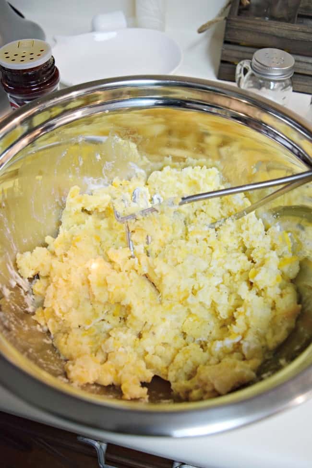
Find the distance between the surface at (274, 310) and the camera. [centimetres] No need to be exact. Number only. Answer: 57
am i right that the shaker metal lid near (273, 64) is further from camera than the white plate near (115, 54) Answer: No.
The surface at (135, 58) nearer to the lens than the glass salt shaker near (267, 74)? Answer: No.
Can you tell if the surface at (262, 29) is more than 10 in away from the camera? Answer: Yes.
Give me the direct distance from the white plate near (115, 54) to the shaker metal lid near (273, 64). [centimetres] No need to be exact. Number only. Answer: 24
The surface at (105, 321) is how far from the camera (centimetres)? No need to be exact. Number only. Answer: 59
